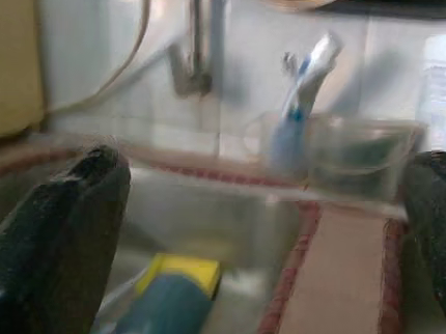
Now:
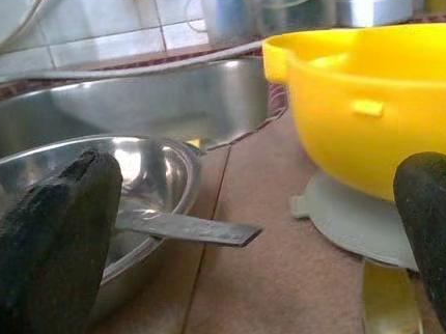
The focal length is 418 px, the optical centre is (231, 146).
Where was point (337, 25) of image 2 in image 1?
[395, 199]
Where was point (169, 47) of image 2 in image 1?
[221, 153]
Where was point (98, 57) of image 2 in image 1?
[153, 141]
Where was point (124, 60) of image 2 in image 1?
[174, 157]
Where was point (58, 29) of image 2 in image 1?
[126, 106]
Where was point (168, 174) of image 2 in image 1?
out of view
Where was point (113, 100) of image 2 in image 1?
[148, 196]
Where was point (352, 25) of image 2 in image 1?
hidden
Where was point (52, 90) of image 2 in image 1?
hidden
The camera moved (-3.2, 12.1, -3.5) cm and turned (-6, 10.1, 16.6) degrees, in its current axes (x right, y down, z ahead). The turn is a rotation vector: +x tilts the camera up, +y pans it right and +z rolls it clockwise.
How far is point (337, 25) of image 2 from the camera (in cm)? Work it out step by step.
Match in image 1: (395, 199)
Lens distortion: small
With the camera's turn undone = (395, 199) rotated by (6, -10.1, -16.6) degrees = (317, 118)
Disparity in y = 118 - 25 = 93 px
Pixels from centre = 118 - 146 = -28 px
Depth = (focal length * move down - pixels from centre * move ahead) / disparity = (418 * 12.1 - (-28) * (-3.5)) / 93 = (5057.8 - 98) / 93 = 4959.8 / 93 = 53.3 cm
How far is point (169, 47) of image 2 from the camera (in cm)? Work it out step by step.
Match in image 1: (221, 153)
Lens distortion: small
With the camera's turn undone = (221, 153) rotated by (6, -10.1, -16.6) degrees = (143, 123)
Disparity in y = 123 - 47 = 76 px
Pixels from centre = 123 - 146 = -23 px
Depth = (focal length * move down - pixels from centre * move ahead) / disparity = (418 * 12.1 - (-23) * (-3.5)) / 76 = (5057.8 - 80.5) / 76 = 4977.3 / 76 = 65.5 cm
